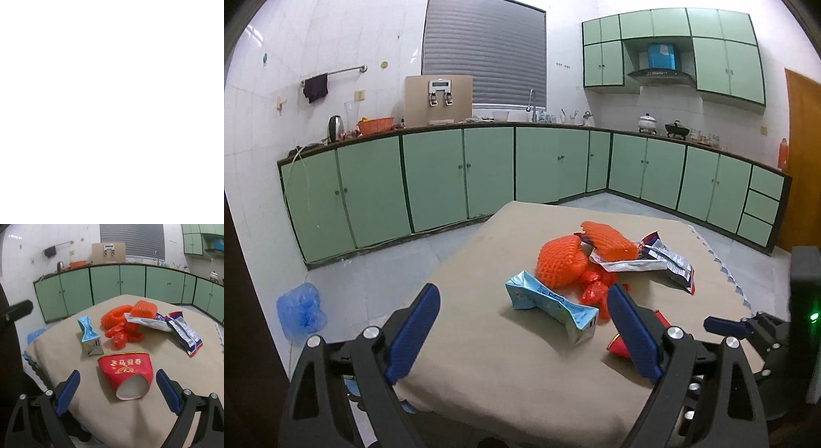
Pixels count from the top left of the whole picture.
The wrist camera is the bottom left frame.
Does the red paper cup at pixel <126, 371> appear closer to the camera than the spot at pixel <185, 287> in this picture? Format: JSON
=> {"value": true}
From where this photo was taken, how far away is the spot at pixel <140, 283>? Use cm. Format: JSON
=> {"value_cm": 154}
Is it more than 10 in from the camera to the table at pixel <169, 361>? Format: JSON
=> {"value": false}
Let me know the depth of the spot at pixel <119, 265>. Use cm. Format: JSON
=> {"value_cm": 132}
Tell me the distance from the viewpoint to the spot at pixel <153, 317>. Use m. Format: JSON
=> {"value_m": 0.24}
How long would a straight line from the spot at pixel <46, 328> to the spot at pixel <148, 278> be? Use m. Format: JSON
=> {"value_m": 1.87}
